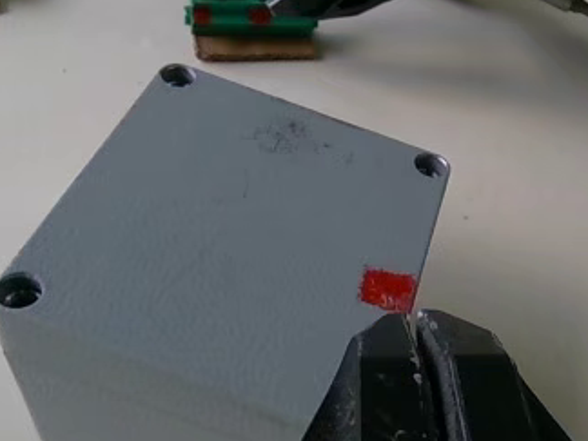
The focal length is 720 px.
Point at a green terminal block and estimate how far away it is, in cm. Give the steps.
Position in the image: (224, 11)
Edges: (185, 11), (300, 17)
Apparent size = √((300 − 185)² + (17 − 11)²) = 115 px
True size ≈ 4.0 cm
Depth = focal length × true size / apparent size = 720 × 4.0 / 115 = 25.0 cm
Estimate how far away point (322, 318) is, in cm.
13.4
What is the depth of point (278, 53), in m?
0.259
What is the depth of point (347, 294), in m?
0.138
